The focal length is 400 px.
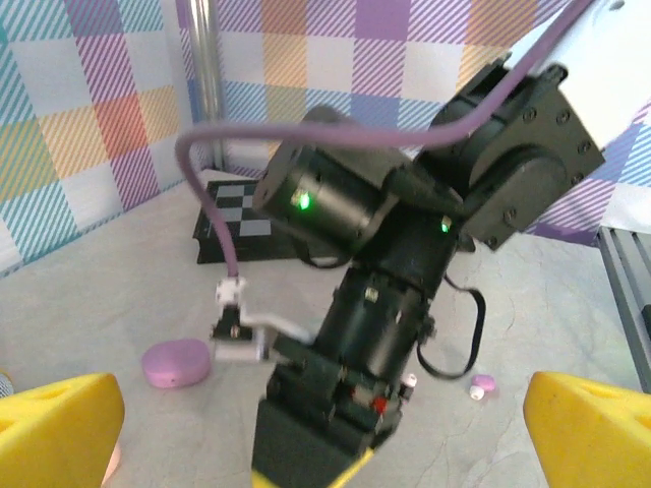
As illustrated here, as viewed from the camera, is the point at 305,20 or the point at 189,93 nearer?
the point at 305,20

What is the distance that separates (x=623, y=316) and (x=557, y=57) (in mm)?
406

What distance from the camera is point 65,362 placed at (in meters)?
0.38

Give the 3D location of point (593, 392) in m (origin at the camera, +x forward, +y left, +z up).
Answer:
(0.076, -0.053, -0.028)

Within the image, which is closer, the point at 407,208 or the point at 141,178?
the point at 407,208

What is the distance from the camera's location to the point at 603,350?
41.1 centimetres

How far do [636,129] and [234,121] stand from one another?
0.69 metres

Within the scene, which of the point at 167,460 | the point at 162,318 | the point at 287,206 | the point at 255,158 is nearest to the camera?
the point at 287,206

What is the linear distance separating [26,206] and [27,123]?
0.358ft

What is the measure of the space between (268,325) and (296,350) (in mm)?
61

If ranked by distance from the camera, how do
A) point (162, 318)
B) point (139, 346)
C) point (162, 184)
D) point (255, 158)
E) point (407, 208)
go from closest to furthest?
point (407, 208), point (139, 346), point (162, 318), point (162, 184), point (255, 158)

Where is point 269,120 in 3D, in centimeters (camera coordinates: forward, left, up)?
(79.1, 10.0, 24.8)

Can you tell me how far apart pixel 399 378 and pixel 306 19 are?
649 millimetres

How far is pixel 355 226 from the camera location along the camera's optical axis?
209 mm

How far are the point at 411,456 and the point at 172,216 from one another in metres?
0.50

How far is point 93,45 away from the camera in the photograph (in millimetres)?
570

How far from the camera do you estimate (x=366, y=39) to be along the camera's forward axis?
654mm

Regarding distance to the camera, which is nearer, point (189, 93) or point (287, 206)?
point (287, 206)

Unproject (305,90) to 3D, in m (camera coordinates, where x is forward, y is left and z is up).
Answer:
(0.742, 0.026, 0.287)

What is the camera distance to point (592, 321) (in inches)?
17.64

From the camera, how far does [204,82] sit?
2.551ft

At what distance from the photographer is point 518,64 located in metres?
0.19

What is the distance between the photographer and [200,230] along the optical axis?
0.52 m
